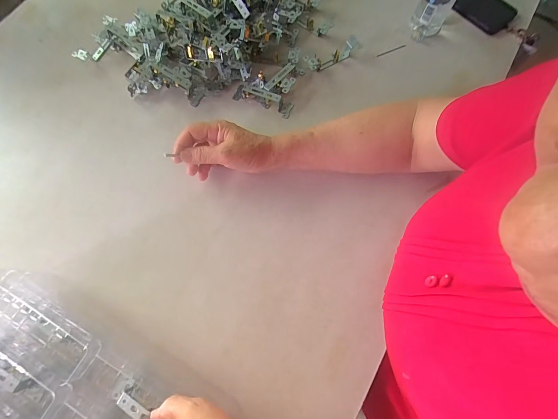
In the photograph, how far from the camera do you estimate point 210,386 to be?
0.365 metres

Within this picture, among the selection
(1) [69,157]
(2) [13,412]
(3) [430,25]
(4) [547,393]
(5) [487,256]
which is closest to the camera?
(4) [547,393]

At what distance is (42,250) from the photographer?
0.426m

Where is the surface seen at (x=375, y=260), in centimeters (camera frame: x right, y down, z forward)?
(13.9, 7.4, 41.2)

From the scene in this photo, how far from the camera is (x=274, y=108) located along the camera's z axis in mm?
488

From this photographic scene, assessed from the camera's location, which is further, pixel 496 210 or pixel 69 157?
pixel 69 157

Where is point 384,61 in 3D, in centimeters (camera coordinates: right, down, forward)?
(19.6, -27.3, 52.6)

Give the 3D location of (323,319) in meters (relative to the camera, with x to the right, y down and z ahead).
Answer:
(0.061, 0.153, 0.394)

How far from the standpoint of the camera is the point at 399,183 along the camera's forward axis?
1.466 feet

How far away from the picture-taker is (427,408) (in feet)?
0.737

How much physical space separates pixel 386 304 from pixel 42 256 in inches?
18.96

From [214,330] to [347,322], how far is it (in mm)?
182

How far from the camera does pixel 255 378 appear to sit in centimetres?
37.2

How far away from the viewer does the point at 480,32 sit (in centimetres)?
53.3

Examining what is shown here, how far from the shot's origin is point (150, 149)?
484 millimetres

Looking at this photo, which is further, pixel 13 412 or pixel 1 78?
pixel 1 78

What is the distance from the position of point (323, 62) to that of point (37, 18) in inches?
22.53

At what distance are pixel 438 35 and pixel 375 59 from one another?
13.6 cm

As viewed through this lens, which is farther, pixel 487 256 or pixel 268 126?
pixel 268 126

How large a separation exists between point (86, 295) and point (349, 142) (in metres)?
0.428

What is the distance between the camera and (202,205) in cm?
44.2

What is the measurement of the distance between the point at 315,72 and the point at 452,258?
390mm

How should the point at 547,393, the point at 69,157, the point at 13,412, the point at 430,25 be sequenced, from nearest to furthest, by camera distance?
the point at 547,393 → the point at 13,412 → the point at 69,157 → the point at 430,25
